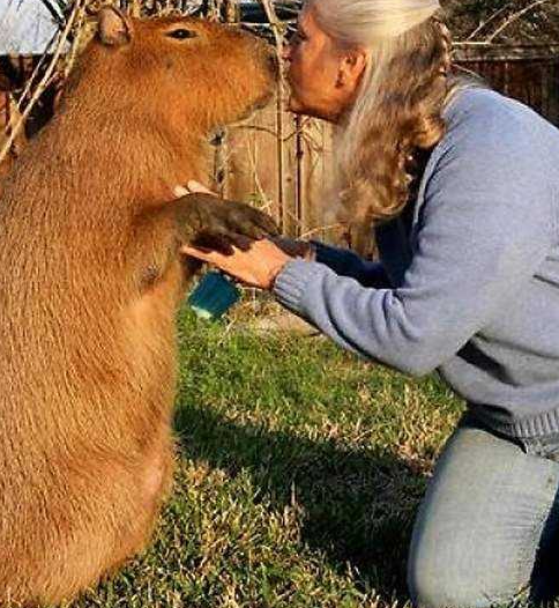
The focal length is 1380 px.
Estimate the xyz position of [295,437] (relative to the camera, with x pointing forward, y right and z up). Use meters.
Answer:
(4.93, 0.06, -0.48)

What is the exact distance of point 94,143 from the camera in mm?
3274

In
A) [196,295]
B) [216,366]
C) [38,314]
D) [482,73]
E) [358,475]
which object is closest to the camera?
[38,314]

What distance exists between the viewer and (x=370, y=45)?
10.2ft

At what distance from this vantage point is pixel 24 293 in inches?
122

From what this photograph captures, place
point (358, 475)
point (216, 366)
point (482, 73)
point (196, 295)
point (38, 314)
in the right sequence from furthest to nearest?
point (482, 73) > point (216, 366) > point (358, 475) > point (196, 295) > point (38, 314)

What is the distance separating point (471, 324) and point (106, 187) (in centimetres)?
90

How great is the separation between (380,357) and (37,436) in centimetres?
79

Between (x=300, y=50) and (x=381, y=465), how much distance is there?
1839 mm

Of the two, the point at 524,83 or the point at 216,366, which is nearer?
the point at 216,366

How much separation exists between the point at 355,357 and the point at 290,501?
7.89 ft

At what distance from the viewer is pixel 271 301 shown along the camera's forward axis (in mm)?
7411

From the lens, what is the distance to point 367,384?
19.3 ft

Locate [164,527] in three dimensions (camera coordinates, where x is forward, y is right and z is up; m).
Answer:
(3.88, -0.32, -0.63)

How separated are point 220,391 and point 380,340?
2.74m

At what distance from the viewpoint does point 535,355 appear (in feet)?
10.6

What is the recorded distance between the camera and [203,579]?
3.45m

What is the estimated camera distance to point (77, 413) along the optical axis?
3.11m

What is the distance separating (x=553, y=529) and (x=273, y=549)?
2.49ft

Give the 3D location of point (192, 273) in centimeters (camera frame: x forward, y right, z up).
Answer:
(342, -22, 8)

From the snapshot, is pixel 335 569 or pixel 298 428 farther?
pixel 298 428

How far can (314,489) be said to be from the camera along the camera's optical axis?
14.2 feet
